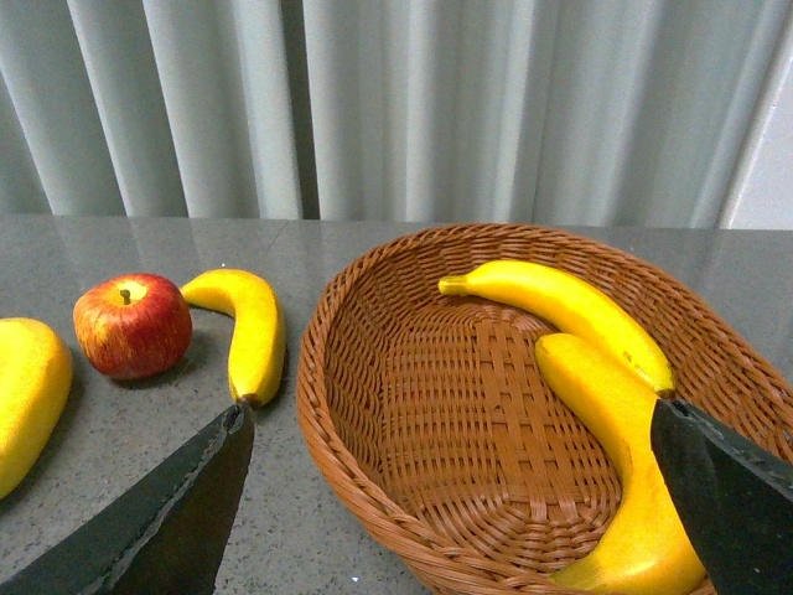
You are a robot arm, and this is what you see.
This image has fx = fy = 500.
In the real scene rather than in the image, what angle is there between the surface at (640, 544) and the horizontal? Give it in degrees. 19
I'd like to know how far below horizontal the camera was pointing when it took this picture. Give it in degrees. 30
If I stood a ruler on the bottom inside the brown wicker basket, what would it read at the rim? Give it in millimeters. 55
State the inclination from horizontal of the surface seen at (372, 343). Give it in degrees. 51
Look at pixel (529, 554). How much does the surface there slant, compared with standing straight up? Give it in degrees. 86
